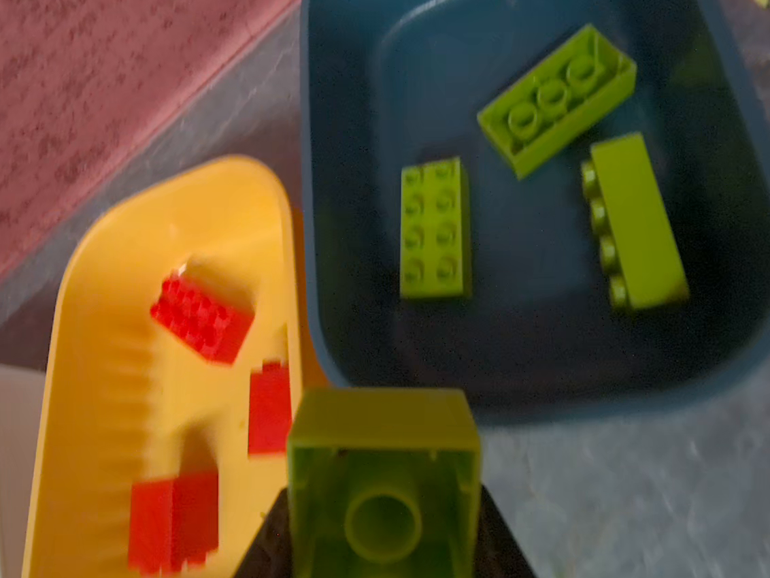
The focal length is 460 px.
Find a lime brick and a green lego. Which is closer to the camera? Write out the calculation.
Lime brick: pixel (628, 214), depth ≈ 17.8 cm
Green lego: pixel (568, 92), depth ≈ 21.4 cm
Comparison: 17.8 < 21.4
Closer to the camera: lime brick
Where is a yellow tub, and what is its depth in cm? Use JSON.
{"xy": [143, 415], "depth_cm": 28.7}
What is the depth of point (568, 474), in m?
0.19
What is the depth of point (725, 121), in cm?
15.2
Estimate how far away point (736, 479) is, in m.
0.17
